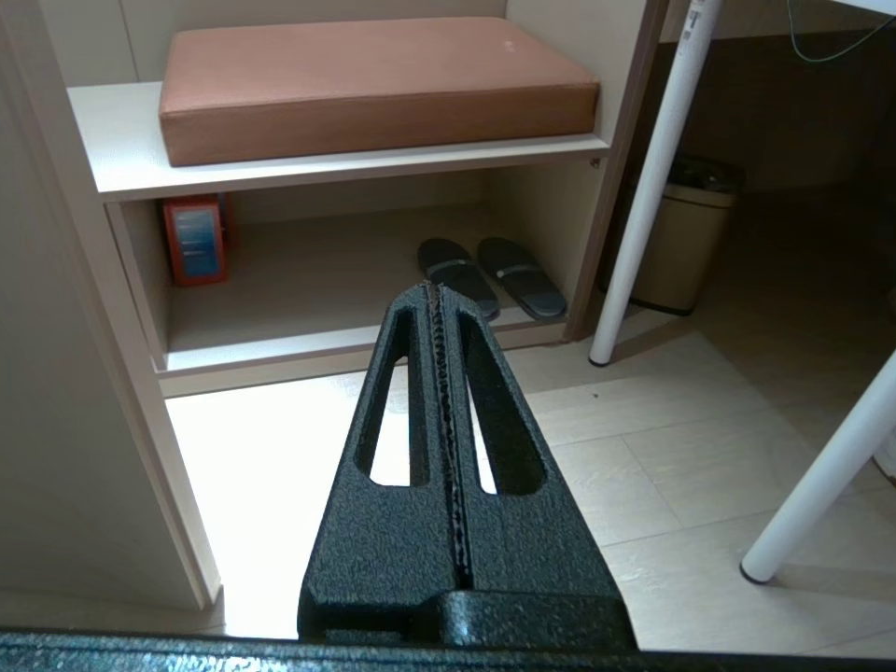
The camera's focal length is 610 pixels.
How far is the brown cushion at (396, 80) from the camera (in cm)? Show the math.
Real size ≈ 69.2 cm
Edges: (161, 100), (580, 66)
Apparent size = √((580 − 161)² + (100 − 66)²) = 420 px
Depth = focal length × real size ÷ apparent size = 610 × 69.2 ÷ 420 = 100.5 cm
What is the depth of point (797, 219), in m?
1.637
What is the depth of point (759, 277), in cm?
144.0
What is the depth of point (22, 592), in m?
0.852
